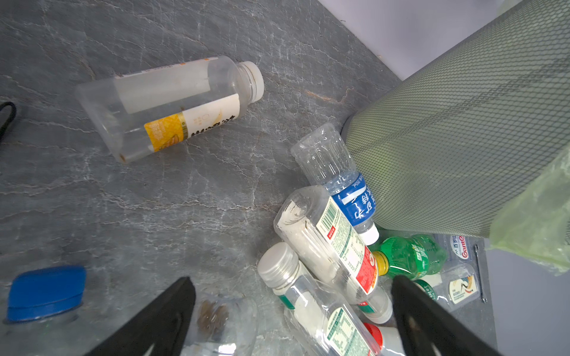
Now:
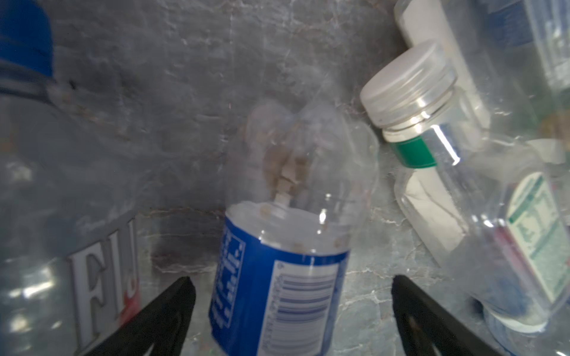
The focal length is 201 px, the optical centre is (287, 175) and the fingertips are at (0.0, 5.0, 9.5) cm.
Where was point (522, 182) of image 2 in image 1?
[332, 315]
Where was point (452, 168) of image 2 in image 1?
[304, 308]
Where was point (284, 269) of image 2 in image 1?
out of view
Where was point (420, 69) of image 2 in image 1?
[282, 261]
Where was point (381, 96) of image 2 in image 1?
[267, 274]
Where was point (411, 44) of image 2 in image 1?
[283, 236]
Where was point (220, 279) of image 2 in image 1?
out of view
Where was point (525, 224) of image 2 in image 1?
[336, 338]
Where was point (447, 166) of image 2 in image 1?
[302, 307]
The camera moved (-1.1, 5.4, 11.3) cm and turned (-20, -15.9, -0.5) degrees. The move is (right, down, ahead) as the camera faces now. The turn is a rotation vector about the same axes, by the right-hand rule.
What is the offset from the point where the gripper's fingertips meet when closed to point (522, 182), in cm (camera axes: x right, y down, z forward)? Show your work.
Same point in image 1: (332, 315)
Lens distortion: small
With the camera's turn undone = (332, 315) rotated by (20, 15.9, 0.5) degrees = (383, 237)
Shift in x = 383 − 522 = -139 px
Pixels from centre = 383 − 287 = 96 px
Depth = (focal length × move right − pixels from centre × move ahead) / shift = (201 × (-1.1) − 96 × 11.3) / (-139) = (-221.1 − 1084.8) / (-139) = -1305.9 / (-139) = 9.4 cm
Right of the camera = (x − centre x) × depth / focal length = (522 − 287) × 9.4 / 201 = 11.0 cm
Down from the camera = (y − centre y) × depth / focal length = (182 − 175) × 9.4 / 201 = 0.3 cm
From the fingertips = (right, down, depth) − fingertips = (11.0, 0.3, 9.4) − (0.0, 5.0, 9.5) = (11.0, -4.7, -0.1) cm
If I closed now, would that point be between the fingertips? no
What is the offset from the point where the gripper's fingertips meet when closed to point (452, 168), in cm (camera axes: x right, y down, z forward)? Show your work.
Same point in image 1: (304, 308)
Lens distortion: small
With the camera's turn undone = (304, 308) rotated by (20, 15.9, 0.5) degrees = (356, 228)
Shift in x = 356 − 452 = -96 px
Pixels from centre = 356 − 287 = 69 px
Depth = (focal length × move right − pixels from centre × move ahead) / shift = (201 × (-1.1) − 69 × 11.3) / (-96) = (-221.1 − 779.7) / (-96) = -1000.8 / (-96) = 10.4 cm
Right of the camera = (x − centre x) × depth / focal length = (452 − 287) × 10.4 / 201 = 8.5 cm
Down from the camera = (y − centre y) × depth / focal length = (168 − 175) × 10.4 / 201 = -0.4 cm
From the fingertips = (right, down, depth) − fingertips = (8.5, -0.4, 10.4) − (0.0, 5.0, 9.5) = (8.5, -5.4, 0.9) cm
If I closed now, would that point be between the fingertips? no
